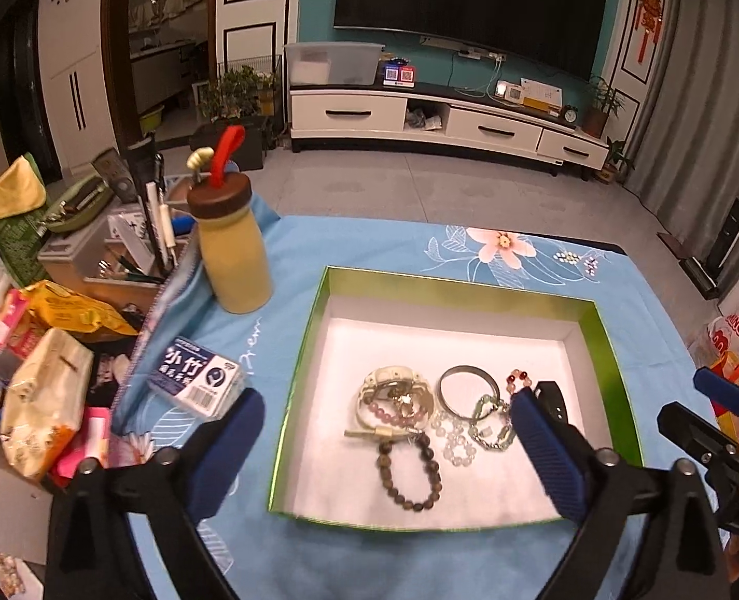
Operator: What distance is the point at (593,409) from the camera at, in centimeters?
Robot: 24.1
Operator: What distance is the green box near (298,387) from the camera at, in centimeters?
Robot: 21.5
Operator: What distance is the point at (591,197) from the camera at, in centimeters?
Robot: 166.0
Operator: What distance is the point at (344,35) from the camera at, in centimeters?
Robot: 133.5
